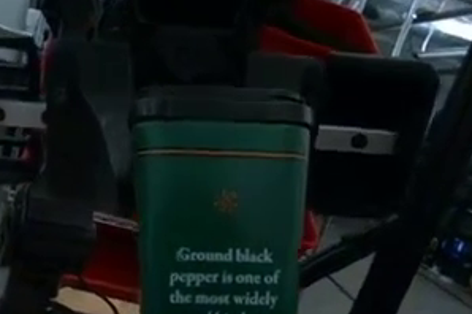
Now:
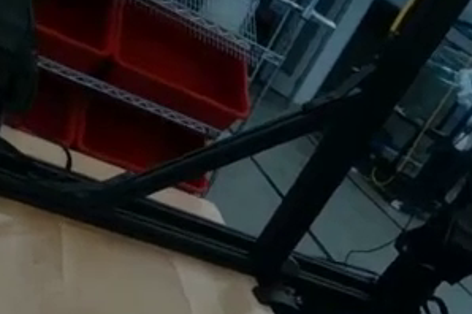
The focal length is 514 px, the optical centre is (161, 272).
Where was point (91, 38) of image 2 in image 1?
hidden
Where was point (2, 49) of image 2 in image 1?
[52, 227]
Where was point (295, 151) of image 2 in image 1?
hidden
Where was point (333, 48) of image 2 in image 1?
hidden
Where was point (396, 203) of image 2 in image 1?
out of view
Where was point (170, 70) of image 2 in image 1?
hidden
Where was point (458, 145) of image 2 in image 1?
out of view
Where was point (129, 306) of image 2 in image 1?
out of view
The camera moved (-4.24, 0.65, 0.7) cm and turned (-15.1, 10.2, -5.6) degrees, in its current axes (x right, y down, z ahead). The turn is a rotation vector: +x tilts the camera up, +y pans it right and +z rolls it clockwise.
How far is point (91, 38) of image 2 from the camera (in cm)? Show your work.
In image 1: hidden, so can't triangulate
Depth by eye ≈ 175.7 cm
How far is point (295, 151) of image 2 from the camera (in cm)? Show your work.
In image 1: hidden, so can't triangulate
Depth by eye ≈ 436.2 cm
